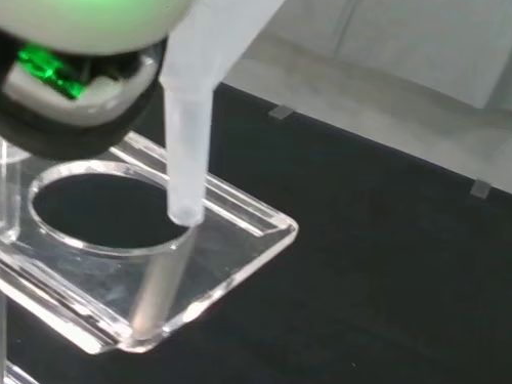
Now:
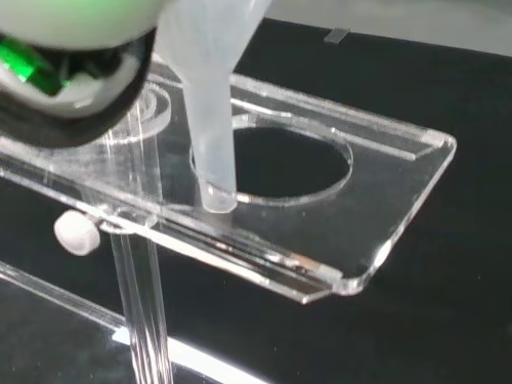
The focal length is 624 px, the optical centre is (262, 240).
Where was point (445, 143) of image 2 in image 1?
[289, 227]
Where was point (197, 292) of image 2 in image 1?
hidden
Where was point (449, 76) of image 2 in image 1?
[374, 171]
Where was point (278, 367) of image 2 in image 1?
out of view
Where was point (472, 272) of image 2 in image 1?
[348, 360]
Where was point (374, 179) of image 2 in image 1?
[206, 246]
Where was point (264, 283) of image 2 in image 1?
[58, 327]
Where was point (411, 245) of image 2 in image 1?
[297, 322]
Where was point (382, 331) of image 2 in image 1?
out of view
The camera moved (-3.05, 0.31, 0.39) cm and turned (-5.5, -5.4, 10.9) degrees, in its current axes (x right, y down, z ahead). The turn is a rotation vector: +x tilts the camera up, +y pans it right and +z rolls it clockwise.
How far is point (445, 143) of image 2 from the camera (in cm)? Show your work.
In image 1: (289, 227)
Lens distortion: small
With the camera's turn undone = (289, 227) rotated by (5.5, 5.4, -10.9) degrees = (340, 156)
Shift in x = 340 - 445 = -105 px
Pixels from centre = 340 - 262 = 78 px
Depth = (focal length × move right - pixels from centre × move ahead) / shift = (624 × (-3.05) - 78 × 0.39) / (-105) = (-1903.2 - 30.42) / (-105) = -1933.62 / (-105) = 18.4 cm
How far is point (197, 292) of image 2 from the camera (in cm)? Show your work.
In image 1: hidden, so can't triangulate
Estimated depth ≈ 39.5 cm
